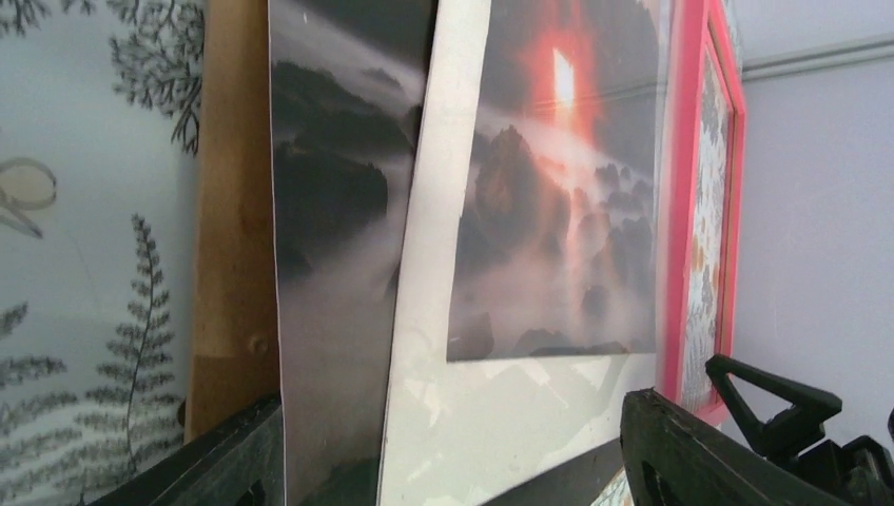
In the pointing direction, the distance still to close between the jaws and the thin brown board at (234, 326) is 0.7 centimetres.
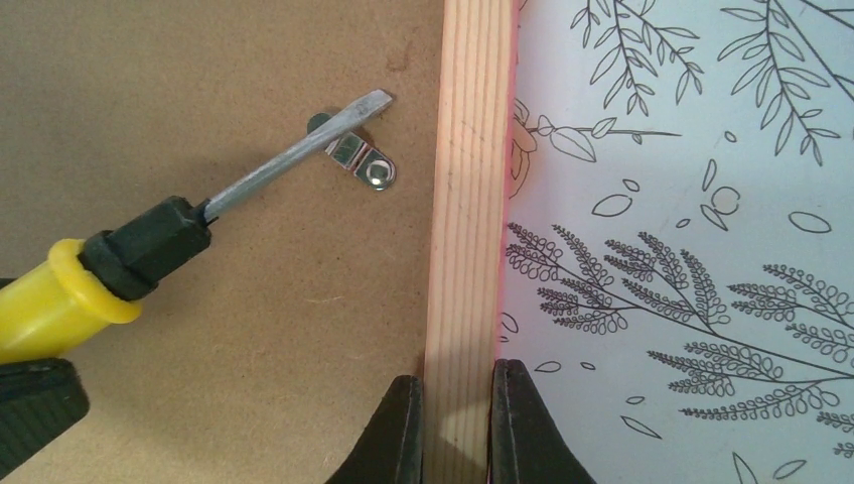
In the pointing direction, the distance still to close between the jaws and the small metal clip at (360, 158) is 2.5 centimetres.
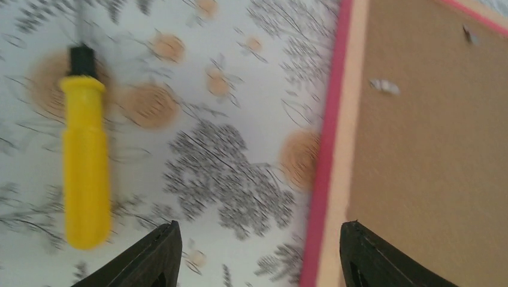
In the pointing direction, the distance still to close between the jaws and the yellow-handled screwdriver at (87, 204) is 2.1 centimetres.
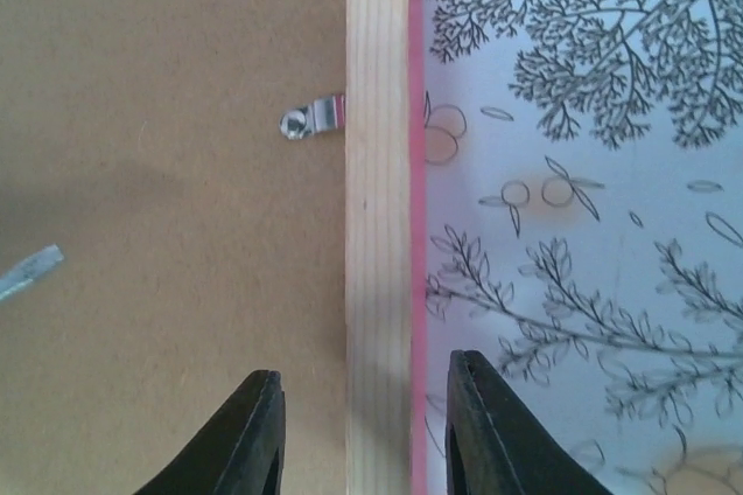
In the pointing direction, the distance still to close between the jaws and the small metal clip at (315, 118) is 5.0 centimetres.
